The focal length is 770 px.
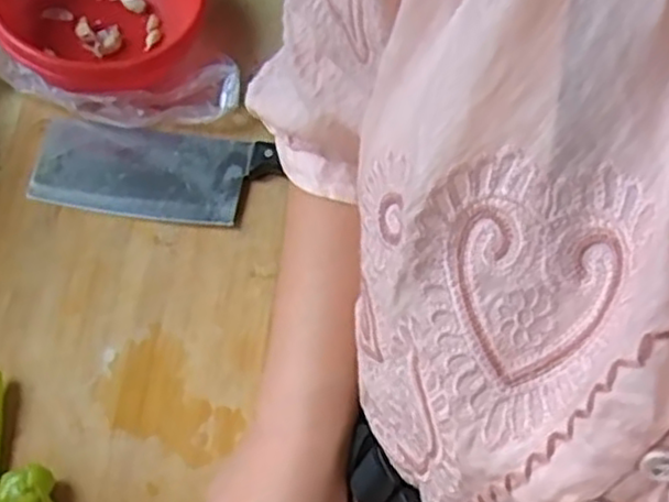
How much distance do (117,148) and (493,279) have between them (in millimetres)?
476

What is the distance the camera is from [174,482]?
51.2 centimetres

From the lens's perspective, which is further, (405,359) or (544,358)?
(405,359)

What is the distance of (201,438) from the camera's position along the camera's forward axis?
53.0cm

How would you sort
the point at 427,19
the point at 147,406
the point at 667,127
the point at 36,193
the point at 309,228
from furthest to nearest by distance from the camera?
the point at 36,193 → the point at 147,406 → the point at 309,228 → the point at 427,19 → the point at 667,127

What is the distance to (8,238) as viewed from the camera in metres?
0.581

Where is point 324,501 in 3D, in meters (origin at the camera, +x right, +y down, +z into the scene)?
(-0.006, 0.121, 0.362)

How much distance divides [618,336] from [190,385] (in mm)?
402

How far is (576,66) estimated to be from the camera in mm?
195

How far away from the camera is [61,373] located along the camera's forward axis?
0.542m

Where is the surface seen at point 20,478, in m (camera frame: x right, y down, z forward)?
(-0.206, 0.149, 0.479)

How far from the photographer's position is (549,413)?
0.705 feet

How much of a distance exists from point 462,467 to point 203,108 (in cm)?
46.0

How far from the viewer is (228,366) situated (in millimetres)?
555

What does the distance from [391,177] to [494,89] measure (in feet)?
0.180

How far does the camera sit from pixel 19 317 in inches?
21.84

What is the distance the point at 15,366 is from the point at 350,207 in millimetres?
310

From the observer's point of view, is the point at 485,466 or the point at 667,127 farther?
the point at 485,466

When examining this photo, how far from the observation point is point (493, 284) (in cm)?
21.8

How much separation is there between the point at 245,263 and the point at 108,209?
0.389 ft

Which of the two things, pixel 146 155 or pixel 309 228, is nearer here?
pixel 309 228

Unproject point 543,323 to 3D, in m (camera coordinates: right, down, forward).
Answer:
(0.057, 0.020, 0.215)

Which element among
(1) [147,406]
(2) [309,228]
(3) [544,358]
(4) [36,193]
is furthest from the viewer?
(4) [36,193]
